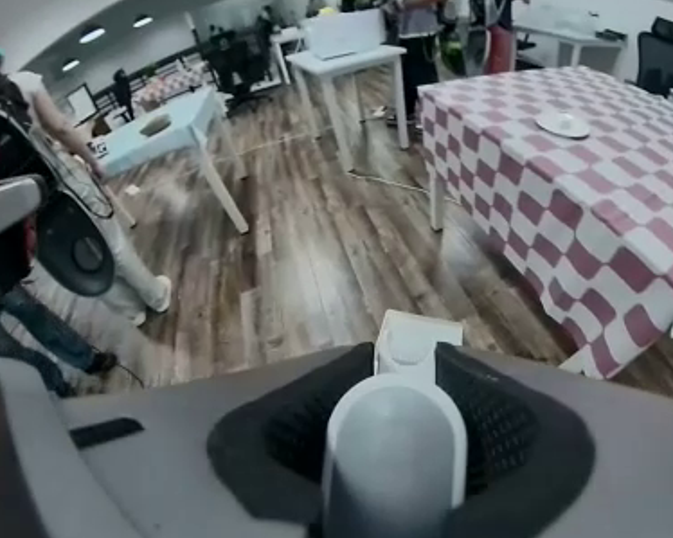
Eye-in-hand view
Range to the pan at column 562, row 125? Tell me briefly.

Looks like 19.1 inches.

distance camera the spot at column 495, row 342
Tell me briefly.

Its depth is about 37.7 inches.

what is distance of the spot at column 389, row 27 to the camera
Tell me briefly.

I'd estimate 55.7 inches.

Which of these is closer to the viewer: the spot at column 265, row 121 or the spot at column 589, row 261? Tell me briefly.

The spot at column 589, row 261 is in front.

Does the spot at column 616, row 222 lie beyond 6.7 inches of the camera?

yes

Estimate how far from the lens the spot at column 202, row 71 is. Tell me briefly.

Approximately 110.4 inches.

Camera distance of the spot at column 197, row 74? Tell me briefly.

Maybe 110.7 inches.

